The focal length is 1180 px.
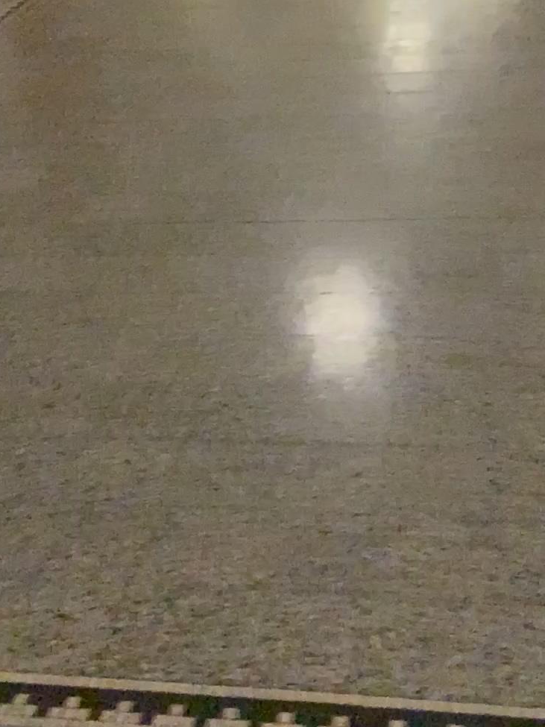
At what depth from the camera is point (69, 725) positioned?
180 cm

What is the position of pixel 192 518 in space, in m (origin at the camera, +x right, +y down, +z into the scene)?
(-0.14, 0.28, 2.17)

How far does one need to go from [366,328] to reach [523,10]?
8.13 feet

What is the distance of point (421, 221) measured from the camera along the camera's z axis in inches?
122

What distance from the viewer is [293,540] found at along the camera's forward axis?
6.87 ft

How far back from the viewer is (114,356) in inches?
105

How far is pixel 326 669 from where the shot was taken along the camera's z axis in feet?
6.01

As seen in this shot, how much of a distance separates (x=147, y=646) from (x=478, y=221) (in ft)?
5.20

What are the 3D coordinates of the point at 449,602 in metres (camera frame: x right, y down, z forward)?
(0.28, 0.38, 1.93)

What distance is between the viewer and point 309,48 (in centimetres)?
445

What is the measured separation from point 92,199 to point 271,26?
168 cm

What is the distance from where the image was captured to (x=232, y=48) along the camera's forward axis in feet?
14.9

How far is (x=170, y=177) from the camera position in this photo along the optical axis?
11.5 feet

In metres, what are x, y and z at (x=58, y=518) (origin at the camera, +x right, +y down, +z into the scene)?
(-0.39, 0.28, 2.20)

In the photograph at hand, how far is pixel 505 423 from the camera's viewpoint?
7.60 feet
